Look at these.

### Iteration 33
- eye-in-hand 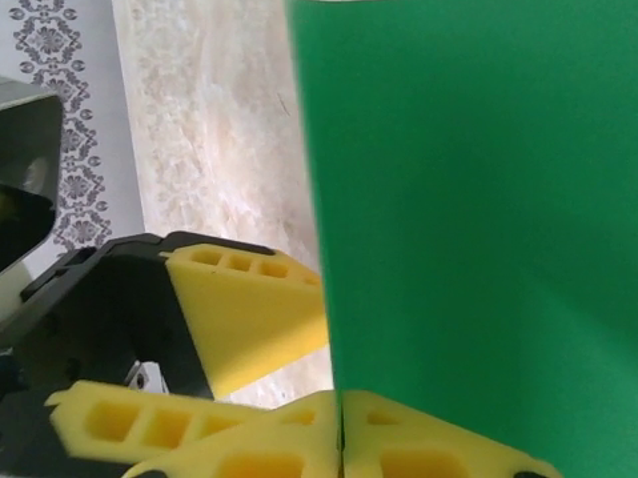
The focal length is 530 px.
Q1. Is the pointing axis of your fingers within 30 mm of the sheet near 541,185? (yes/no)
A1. No


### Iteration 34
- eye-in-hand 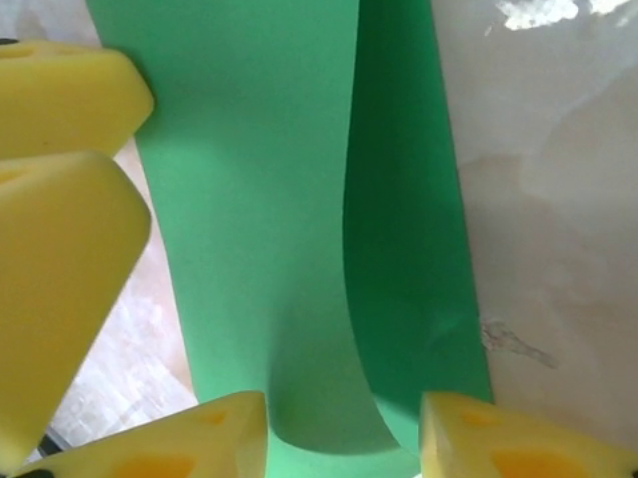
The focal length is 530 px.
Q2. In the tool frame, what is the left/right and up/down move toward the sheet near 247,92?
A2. Left by 18 mm; up by 51 mm


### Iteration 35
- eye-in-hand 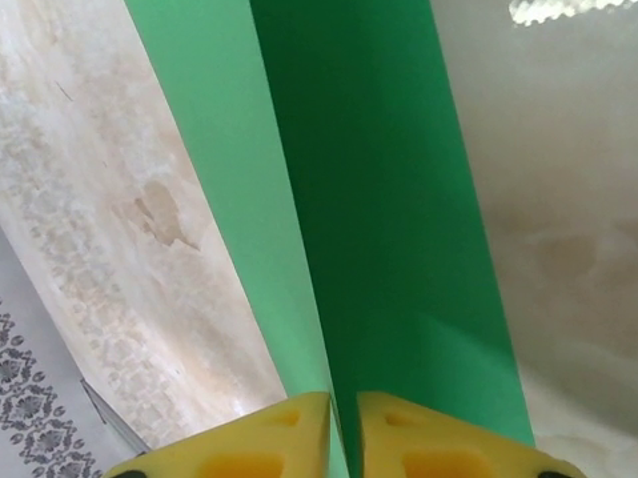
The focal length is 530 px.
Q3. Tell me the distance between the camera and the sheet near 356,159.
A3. 84 mm


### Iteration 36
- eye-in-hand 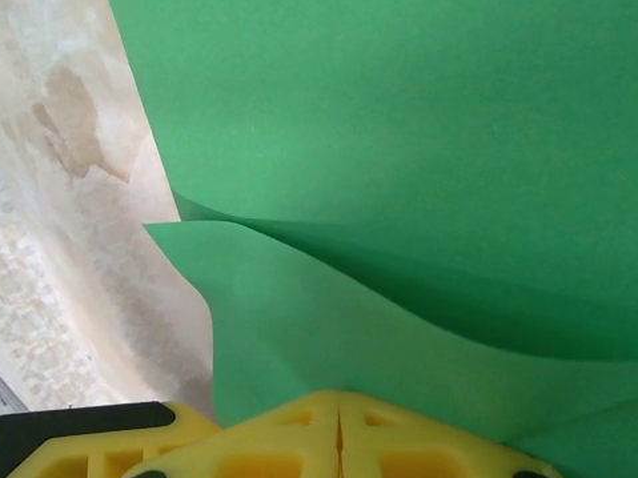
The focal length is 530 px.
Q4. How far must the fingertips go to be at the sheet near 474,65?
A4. 67 mm

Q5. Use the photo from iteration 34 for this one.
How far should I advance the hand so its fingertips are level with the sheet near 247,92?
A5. 28 mm

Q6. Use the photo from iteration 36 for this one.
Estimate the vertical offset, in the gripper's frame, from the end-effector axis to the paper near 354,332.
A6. Up by 22 mm

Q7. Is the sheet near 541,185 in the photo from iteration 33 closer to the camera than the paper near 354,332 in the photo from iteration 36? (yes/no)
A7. No

